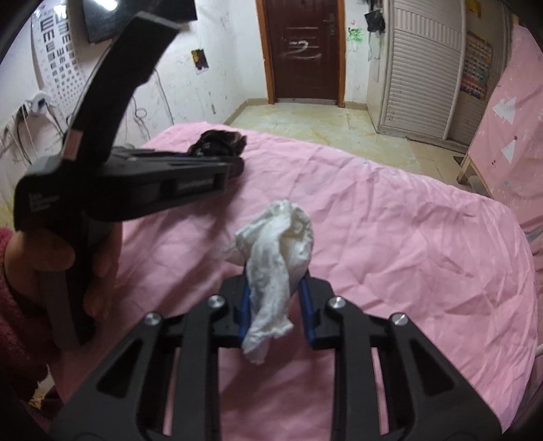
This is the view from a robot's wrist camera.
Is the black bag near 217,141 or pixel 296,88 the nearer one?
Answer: The black bag near 217,141 is closest.
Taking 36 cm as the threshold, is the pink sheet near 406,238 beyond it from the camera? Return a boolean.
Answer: False
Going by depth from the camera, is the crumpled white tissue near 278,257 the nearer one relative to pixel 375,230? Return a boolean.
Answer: True
